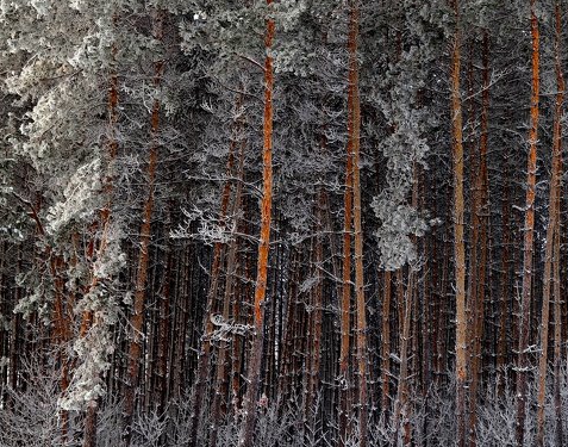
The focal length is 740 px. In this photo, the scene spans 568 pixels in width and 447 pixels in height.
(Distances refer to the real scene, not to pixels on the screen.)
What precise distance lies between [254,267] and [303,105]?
7.13m

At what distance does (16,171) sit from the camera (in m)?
18.3

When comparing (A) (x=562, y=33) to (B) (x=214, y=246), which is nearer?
(A) (x=562, y=33)

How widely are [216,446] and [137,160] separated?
6588 mm

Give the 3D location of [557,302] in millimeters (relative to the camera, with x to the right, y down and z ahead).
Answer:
(6612, 1923, 17643)

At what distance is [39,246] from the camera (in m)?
18.0

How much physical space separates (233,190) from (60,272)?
4.12 metres

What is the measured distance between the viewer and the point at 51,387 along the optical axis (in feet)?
60.6

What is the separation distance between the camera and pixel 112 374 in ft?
69.4

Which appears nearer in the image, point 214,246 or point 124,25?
point 124,25

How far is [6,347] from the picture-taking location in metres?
26.8

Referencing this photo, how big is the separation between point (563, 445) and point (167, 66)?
1345 cm

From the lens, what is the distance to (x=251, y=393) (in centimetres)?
1518

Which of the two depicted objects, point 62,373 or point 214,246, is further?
point 214,246

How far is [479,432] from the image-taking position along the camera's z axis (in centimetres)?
1954

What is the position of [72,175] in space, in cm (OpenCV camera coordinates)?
(-440, -106, 1655)

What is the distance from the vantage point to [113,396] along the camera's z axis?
23.7 metres

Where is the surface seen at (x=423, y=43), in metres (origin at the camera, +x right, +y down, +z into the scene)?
(3.34, -4.34, 17.42)

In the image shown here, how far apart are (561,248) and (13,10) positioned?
53.1 ft

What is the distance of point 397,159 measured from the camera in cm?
1680

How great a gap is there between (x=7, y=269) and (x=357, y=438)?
1012 centimetres
